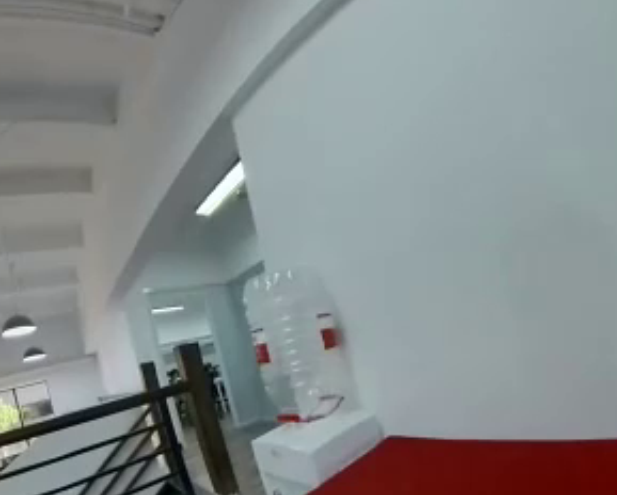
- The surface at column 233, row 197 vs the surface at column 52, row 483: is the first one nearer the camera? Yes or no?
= No.
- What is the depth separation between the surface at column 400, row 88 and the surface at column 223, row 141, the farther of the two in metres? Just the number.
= 0.82
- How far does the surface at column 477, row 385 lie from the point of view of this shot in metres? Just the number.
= 0.67
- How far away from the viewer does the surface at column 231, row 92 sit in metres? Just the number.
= 1.42
